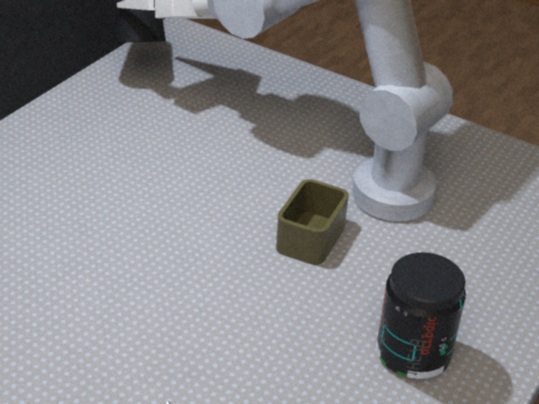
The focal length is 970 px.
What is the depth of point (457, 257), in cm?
124.7
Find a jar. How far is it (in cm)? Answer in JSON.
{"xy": [421, 315], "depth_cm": 101.8}
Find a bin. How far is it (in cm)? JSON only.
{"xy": [313, 214], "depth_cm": 129.8}
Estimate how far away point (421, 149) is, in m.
1.26
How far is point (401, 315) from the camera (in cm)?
103.1
